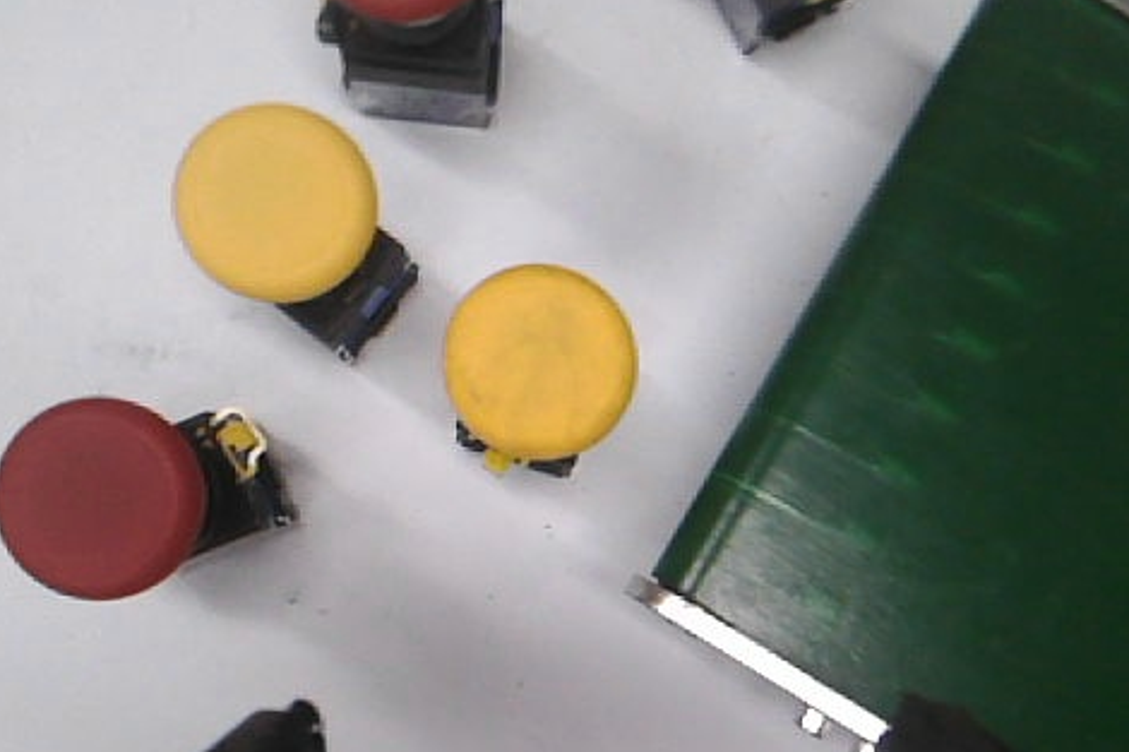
Put a dot at the midpoint of the red button @ (102, 481) and the yellow button @ (272, 188): is the yellow button @ (272, 188) to the dot's left or right? Right.
From the camera's view, which of the two is not the leftmost: the yellow button @ (272, 188) or the red button @ (102, 481)? The yellow button.
